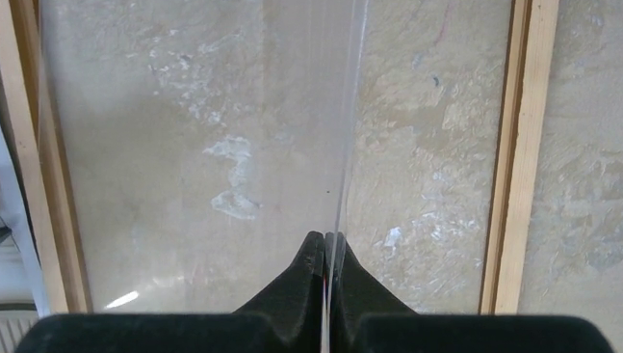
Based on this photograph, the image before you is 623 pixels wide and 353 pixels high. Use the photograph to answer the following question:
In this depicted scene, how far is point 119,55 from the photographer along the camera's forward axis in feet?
0.926

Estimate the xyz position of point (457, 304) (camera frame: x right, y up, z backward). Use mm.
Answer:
(106, -92, -293)

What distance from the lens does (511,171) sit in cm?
26.4

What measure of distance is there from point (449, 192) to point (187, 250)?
19.1 cm

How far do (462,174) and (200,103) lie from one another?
17.9 centimetres

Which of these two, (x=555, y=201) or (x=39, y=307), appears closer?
(x=555, y=201)

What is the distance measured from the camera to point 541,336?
3.2cm

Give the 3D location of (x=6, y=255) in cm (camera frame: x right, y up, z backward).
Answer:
(-23.2, -6.0, -32.3)

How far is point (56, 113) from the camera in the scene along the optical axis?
296mm

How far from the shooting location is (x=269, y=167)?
287 mm

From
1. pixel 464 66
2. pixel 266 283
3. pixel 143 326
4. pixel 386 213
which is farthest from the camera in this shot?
pixel 266 283

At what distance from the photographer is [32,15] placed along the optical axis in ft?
0.919

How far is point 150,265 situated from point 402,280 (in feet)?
0.615

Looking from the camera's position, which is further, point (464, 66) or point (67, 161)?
point (67, 161)

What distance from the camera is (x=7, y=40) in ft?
0.889

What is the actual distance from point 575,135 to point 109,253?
1.102 ft

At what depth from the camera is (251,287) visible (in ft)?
1.017
